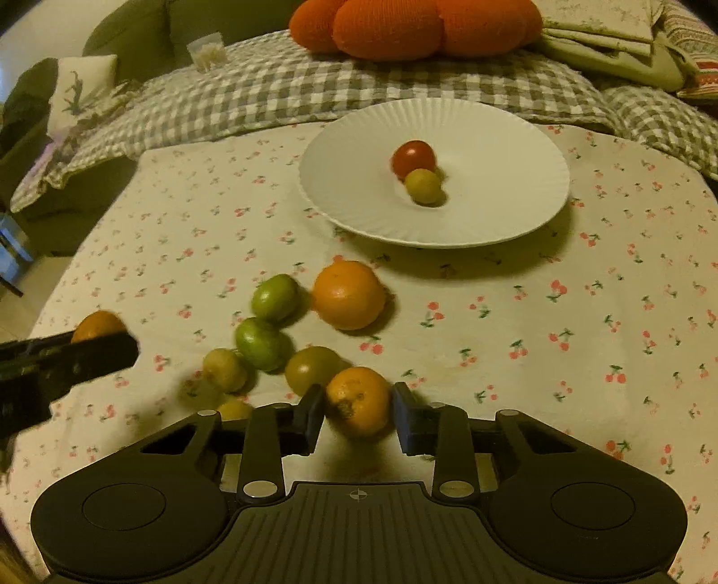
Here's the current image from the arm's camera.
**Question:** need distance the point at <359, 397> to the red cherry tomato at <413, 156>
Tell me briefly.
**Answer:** That's roughly 8 in.

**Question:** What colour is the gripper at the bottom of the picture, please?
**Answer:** The gripper is black.

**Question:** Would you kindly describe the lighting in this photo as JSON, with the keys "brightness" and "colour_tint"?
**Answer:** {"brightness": "dim", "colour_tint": "warm yellowish"}

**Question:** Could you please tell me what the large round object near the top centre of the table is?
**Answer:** It is a shallow plate with a ridged rim.

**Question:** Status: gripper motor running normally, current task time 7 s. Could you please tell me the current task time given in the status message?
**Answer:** 7 s

